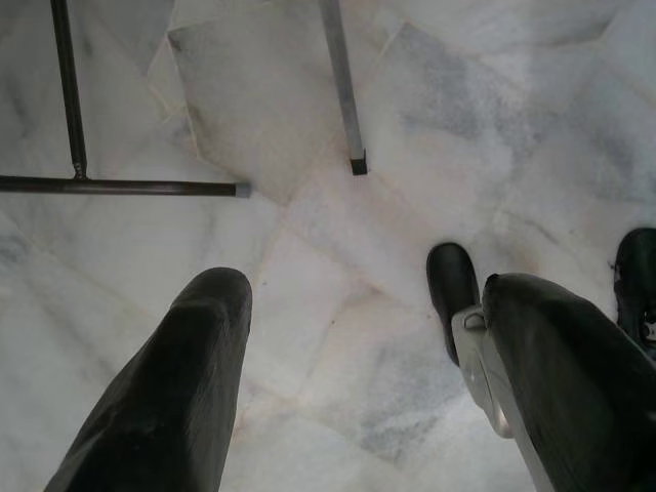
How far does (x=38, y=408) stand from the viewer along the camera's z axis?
77.9 cm

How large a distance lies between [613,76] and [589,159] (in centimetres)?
11.5

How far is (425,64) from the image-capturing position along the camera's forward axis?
1.979ft

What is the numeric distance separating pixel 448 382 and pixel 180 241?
0.487 m

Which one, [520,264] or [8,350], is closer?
[520,264]

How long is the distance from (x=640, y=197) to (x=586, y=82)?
17.8 cm

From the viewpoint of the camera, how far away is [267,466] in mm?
700

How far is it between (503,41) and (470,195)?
0.221 meters

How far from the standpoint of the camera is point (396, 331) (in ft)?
2.126

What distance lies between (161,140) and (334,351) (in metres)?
0.442

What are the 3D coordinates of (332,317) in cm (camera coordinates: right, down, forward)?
(-0.1, 11.6, 66.2)

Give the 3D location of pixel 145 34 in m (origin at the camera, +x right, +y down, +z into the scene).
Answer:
(-0.300, -0.335, 0.656)

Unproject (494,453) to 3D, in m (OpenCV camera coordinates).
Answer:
(0.251, 0.326, 0.641)

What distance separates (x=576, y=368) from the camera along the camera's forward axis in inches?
2.59

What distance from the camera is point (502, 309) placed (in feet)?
0.299

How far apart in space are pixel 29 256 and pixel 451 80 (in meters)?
0.772

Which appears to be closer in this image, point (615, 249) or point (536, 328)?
point (536, 328)

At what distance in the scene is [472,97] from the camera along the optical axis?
0.600 m

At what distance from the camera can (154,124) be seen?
671 millimetres

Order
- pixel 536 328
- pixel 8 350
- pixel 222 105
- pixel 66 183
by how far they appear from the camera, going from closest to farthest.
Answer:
1. pixel 536 328
2. pixel 66 183
3. pixel 222 105
4. pixel 8 350

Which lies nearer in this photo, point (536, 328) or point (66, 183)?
point (536, 328)

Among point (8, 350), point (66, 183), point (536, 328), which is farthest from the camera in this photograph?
point (8, 350)

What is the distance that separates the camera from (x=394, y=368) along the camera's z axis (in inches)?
25.72
